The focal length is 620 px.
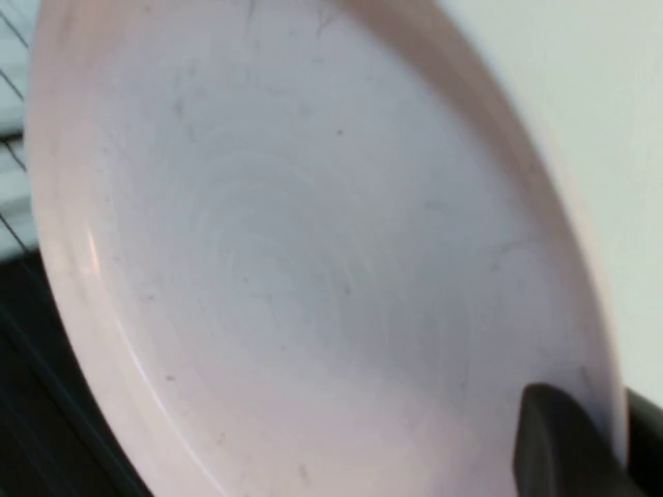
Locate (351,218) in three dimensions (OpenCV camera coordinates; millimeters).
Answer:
(7, -9, 153)

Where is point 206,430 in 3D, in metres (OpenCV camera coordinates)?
(-0.039, 0.059, 0.212)

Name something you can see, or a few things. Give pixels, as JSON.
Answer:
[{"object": "pink plate", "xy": [299, 250]}]

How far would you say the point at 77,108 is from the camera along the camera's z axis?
18.8 cm

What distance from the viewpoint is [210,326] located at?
198 millimetres

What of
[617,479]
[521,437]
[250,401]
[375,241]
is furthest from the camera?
[250,401]

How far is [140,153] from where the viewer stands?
0.623 feet

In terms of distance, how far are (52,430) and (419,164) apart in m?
0.31

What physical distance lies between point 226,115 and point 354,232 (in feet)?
0.15

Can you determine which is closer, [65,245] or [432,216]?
[432,216]

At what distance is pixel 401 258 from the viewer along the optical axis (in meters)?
0.15

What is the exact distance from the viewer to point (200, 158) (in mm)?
176

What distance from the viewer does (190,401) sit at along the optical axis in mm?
214

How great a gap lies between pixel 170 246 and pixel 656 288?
0.18 meters

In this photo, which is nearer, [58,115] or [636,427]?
[636,427]

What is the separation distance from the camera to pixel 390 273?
0.496ft

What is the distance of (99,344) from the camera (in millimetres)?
221

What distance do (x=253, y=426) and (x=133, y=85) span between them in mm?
109
